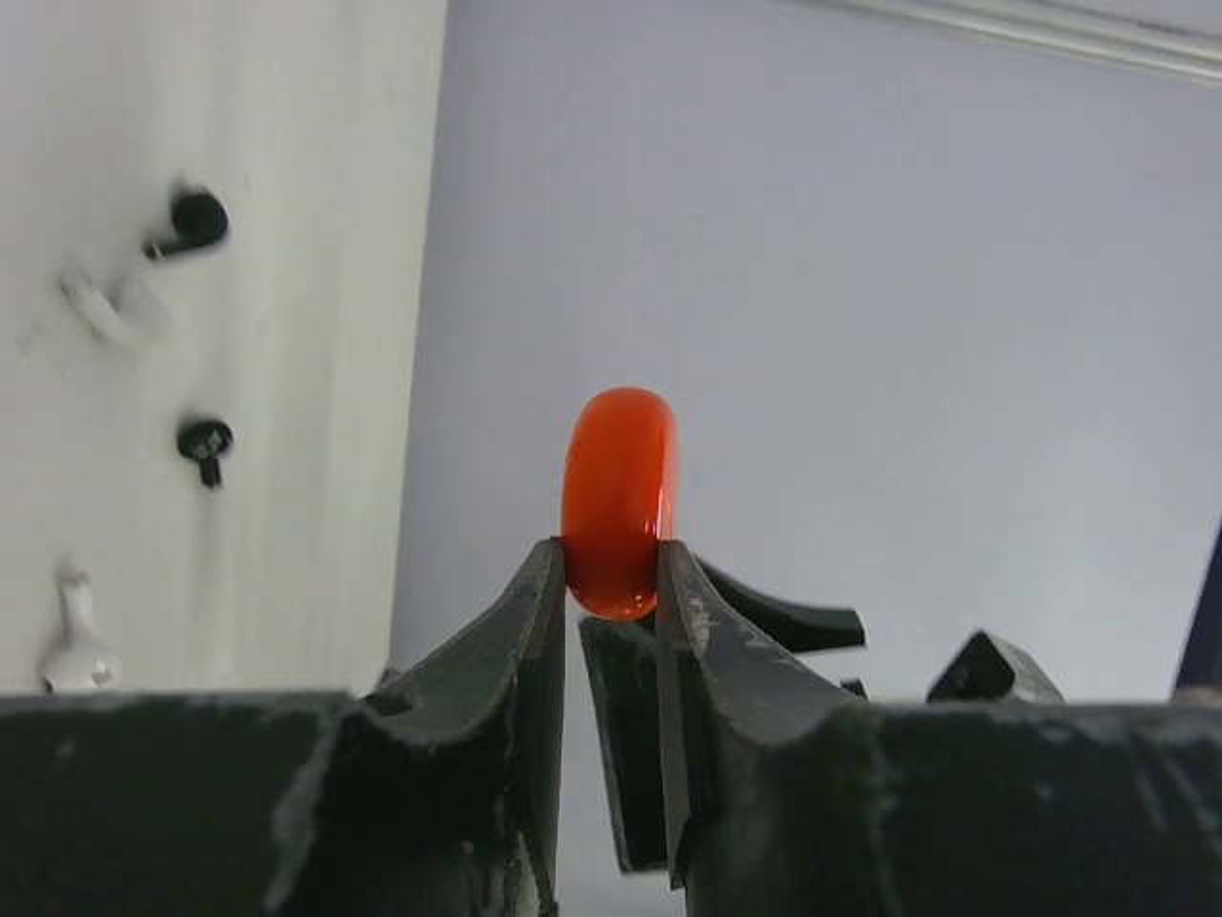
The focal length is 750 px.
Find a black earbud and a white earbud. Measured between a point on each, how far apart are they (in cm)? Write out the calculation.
Black earbud: at (197, 214), depth: about 21.8 cm
White earbud: at (128, 316), depth: about 19.0 cm
Difference across the image: about 3.5 cm
Depth difference = 21.8 - 19.0 = 2.8 cm
Straight-line distance = sqrt(difference across the image^2 + depth difference^2) = sqrt(3.5^2 + 2.8^2) = 4.5 cm
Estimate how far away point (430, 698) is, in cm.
7.5
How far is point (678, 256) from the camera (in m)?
0.733
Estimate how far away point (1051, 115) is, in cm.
74.7
